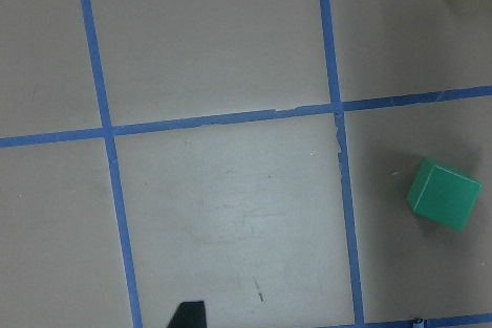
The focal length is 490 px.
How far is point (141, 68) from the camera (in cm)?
49.7
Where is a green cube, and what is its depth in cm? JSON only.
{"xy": [442, 195], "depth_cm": 44.9}
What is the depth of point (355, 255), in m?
0.513
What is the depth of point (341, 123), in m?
0.496
